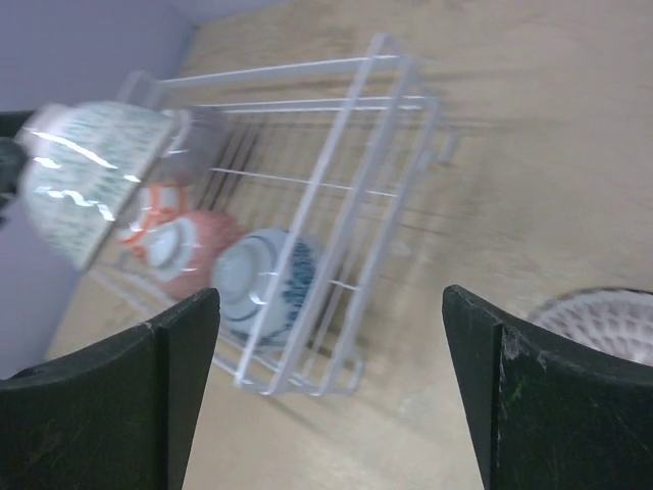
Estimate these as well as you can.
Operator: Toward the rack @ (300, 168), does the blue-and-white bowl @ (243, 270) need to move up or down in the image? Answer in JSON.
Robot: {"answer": "up"}
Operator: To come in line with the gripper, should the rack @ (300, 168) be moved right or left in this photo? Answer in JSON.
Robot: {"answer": "right"}
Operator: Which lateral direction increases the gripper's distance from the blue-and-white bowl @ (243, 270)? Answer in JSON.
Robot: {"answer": "right"}
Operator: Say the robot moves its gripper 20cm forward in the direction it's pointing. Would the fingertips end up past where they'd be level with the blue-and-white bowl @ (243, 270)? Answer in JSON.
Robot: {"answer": true}
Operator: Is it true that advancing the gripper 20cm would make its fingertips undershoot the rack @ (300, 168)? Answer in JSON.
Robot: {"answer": true}
